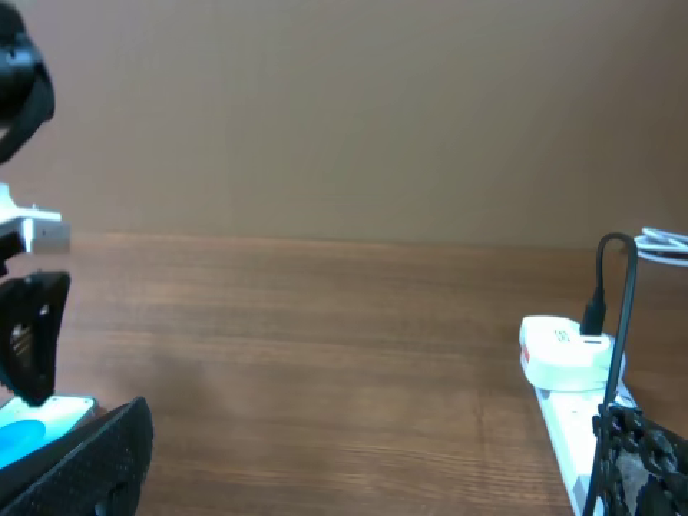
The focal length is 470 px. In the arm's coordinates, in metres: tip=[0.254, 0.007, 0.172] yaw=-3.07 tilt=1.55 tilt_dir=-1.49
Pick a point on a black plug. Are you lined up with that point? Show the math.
Black plug: at (594, 310)
Going straight down, the gripper lands: below the picture
Gap right in the picture ≈ 0.163 m
Gap up in the picture ≈ 0.225 m
Picture right, in the arm's axes = (cos(yaw), sin(yaw)) = (cos(-3.07), sin(-3.07)) = (-0.997, -0.072)
Picture up, in the arm's axes = (-sin(yaw), cos(yaw)) = (0.072, -0.997)
Move = gap right × picture right + gap up × picture up = 0.163 × (-0.997, -0.072) + 0.225 × (0.072, -0.997) = (-0.146, -0.236) m
Target = tip + move = (0.254, 0.007) + (-0.146, -0.236) = (0.108, -0.229) m
Distance to move = √((-0.146)² + (-0.236)²) = 0.278 m
Lined up (within 0.02 m)? 0.278 ≥ 0.02, so no
